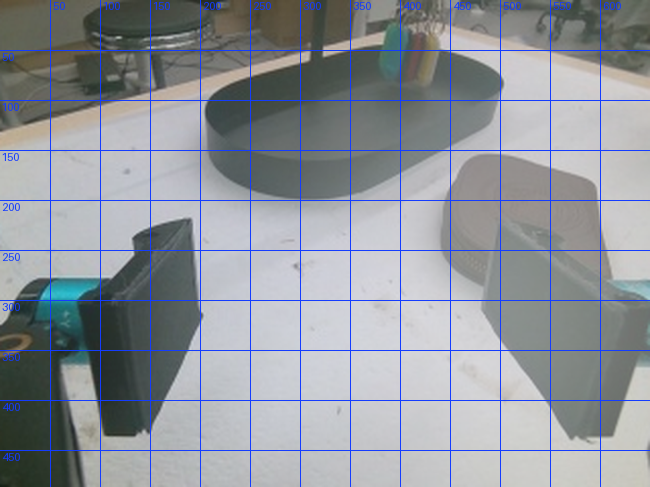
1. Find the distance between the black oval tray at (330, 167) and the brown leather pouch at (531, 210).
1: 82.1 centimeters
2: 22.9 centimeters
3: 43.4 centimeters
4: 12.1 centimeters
4
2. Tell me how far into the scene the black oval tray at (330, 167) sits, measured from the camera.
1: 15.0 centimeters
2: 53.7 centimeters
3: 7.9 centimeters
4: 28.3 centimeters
4
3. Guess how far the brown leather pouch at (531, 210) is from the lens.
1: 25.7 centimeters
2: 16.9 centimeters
1
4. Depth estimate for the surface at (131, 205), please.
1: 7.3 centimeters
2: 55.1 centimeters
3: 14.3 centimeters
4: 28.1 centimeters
4
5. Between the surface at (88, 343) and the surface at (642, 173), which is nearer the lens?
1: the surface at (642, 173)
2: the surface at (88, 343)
2
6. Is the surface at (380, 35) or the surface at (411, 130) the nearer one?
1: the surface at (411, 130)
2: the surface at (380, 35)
1
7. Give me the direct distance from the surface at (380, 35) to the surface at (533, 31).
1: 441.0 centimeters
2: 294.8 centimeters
2
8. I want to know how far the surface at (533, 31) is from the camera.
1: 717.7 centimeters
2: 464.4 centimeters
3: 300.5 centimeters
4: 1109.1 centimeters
3
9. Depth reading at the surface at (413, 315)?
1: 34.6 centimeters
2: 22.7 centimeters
2
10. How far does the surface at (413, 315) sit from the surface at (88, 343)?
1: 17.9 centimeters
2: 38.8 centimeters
1
